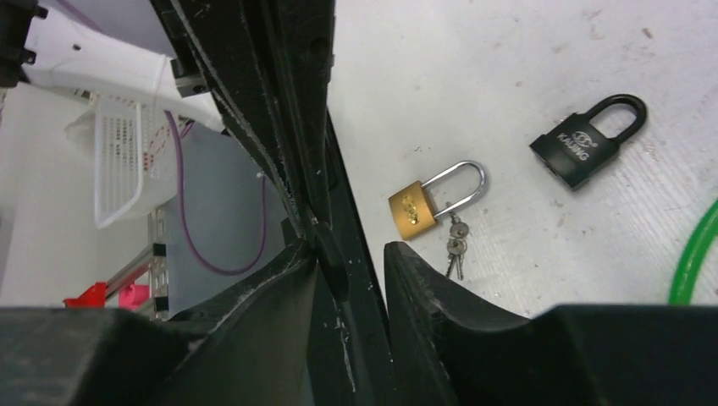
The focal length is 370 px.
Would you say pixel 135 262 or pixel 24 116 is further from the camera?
pixel 24 116

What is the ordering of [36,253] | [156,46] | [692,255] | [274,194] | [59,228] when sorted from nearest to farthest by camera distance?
1. [692,255]
2. [274,194]
3. [156,46]
4. [36,253]
5. [59,228]

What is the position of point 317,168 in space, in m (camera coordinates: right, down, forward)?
(-0.016, -0.014, 0.155)

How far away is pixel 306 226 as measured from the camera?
157 millimetres

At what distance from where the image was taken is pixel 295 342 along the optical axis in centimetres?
11.0

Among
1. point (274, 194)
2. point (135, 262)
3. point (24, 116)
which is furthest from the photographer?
point (24, 116)

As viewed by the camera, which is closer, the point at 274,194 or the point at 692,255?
the point at 692,255

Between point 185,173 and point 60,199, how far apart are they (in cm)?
187.4

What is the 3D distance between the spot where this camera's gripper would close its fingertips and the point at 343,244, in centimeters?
34.5

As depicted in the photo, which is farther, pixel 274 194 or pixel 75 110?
pixel 75 110

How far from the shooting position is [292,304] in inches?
4.15

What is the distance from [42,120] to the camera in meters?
2.306

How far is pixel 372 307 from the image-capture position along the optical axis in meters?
0.445

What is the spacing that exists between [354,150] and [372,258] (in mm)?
155

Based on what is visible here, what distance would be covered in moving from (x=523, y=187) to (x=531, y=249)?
0.201 ft

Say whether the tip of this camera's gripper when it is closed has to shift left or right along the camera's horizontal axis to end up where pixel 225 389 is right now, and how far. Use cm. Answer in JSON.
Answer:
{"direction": "left", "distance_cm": 1.8}

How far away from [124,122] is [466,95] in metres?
0.877

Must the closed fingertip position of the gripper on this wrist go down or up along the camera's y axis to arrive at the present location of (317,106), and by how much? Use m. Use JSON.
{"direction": "up", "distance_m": 0.056}

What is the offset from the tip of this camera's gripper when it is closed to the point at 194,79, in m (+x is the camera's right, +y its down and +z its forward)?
(-0.078, -0.080, 0.033)

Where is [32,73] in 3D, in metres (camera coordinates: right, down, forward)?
(-0.311, -0.124, 0.349)

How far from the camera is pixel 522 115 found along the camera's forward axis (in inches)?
14.84

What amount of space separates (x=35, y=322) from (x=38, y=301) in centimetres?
239.8

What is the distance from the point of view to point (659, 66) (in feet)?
1.023

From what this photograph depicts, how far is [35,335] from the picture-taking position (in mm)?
32

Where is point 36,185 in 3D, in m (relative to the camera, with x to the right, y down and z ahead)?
(-1.830, -0.096, 2.078)

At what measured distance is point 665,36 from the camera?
0.313 meters

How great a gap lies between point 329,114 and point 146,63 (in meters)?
0.253
